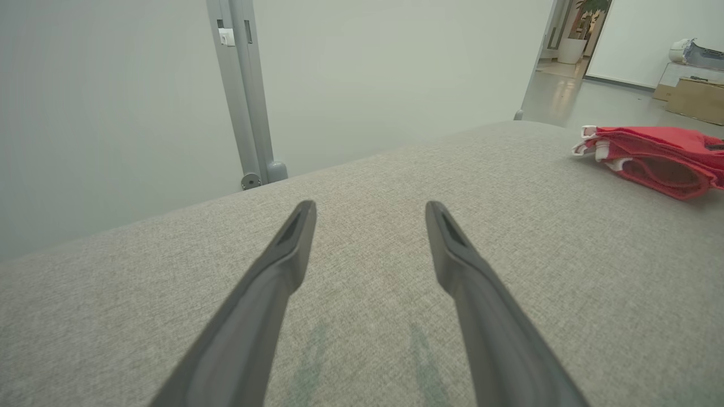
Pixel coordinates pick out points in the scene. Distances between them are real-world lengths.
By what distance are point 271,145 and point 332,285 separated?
466mm

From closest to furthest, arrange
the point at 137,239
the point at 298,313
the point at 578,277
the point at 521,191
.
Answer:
the point at 298,313
the point at 578,277
the point at 137,239
the point at 521,191

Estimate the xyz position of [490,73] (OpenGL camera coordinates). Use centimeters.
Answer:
(40.3, 38.6, -87.2)

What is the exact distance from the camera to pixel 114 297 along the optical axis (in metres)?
0.15

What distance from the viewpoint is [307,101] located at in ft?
1.86

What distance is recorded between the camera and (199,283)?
0.16 meters

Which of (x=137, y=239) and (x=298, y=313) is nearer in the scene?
(x=298, y=313)

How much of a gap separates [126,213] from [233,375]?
0.54 metres

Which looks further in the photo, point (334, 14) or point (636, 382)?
point (334, 14)

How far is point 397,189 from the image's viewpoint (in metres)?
0.26

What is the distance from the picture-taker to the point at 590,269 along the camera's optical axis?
0.582 ft

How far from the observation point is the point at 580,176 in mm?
300

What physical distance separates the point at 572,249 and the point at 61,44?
58.8 centimetres

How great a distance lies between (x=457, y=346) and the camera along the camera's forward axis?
0.427ft

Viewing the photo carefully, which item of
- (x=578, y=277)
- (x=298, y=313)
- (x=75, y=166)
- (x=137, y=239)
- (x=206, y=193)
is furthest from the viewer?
(x=206, y=193)

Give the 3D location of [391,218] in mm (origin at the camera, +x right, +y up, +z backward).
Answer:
(22, -19, -217)

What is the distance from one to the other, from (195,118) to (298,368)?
460 mm

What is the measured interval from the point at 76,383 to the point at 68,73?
0.42m

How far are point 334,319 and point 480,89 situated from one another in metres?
0.93

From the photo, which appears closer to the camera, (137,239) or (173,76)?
(137,239)

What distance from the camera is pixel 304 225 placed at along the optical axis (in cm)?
9.0

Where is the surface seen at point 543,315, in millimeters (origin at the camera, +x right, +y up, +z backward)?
(98, -66, -147)

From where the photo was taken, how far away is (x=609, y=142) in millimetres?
305
